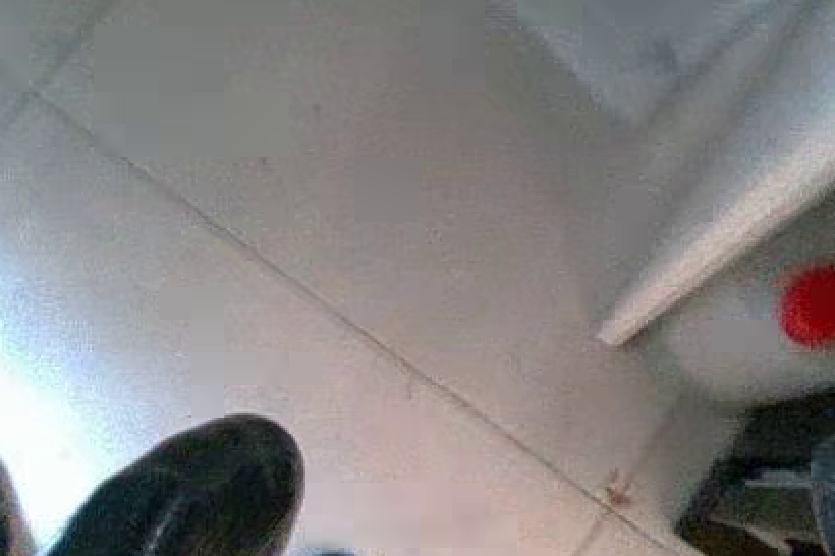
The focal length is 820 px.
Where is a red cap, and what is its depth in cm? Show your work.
Pixel: (825, 298)
Edges: (824, 265), (824, 347)
Apparent span = 347 - 265 = 82 px
Physical span ≈ 4.7 cm
Distance = focal length * physical span / apparent span = 820 * 4.7 / 82 = 47.0 cm
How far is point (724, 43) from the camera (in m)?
0.703
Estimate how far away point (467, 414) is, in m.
0.675
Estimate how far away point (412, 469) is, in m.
0.667
